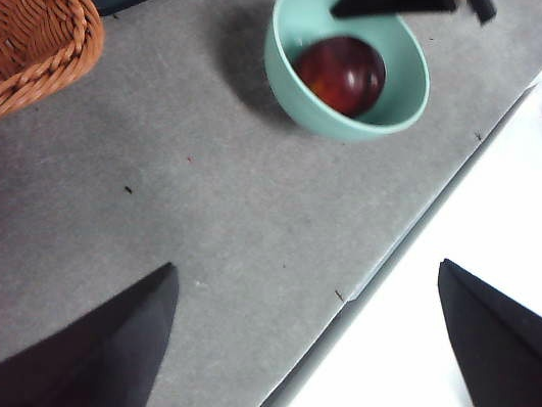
**Give the depth of the pale green bowl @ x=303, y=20 relative to the camera. (in cm)**
approximately 33.6cm

**Give me the range from the camera to the wicker basket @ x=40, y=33. (in cm)**
approximately 25.8cm

**Which way, and how far, should the hand shift sideways to be centered on the pale green bowl, in cm?**
left by 0.6cm

**how much do we shift the wrist sideways to center the fingers on the wicker basket
(in cm)**
left by 15.0cm

